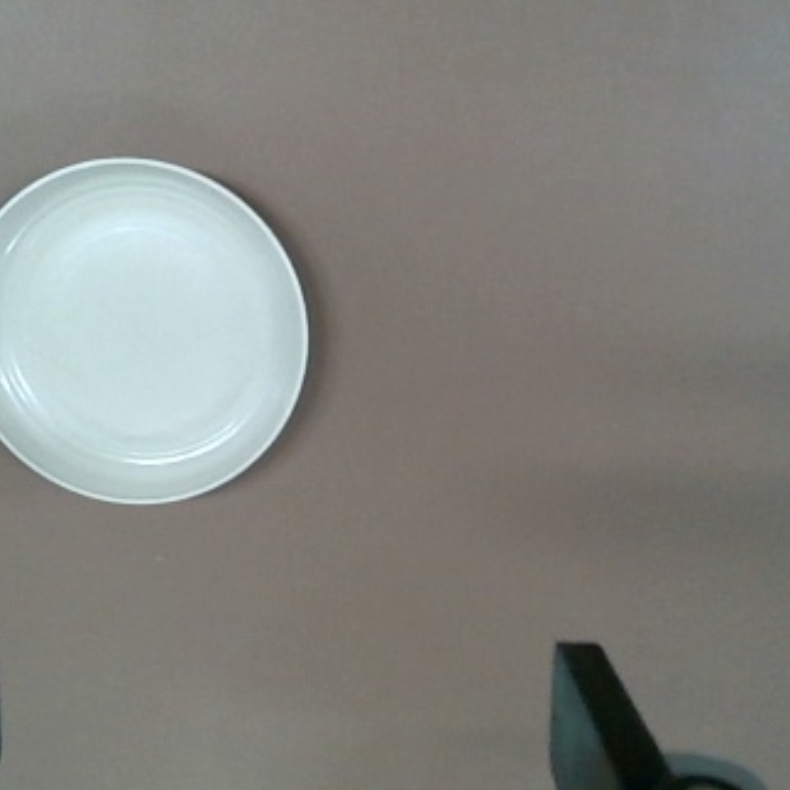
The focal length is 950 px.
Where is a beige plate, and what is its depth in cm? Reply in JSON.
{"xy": [135, 333], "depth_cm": 55.2}
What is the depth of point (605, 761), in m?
0.117
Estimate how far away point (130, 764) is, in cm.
61.5
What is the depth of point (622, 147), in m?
0.521
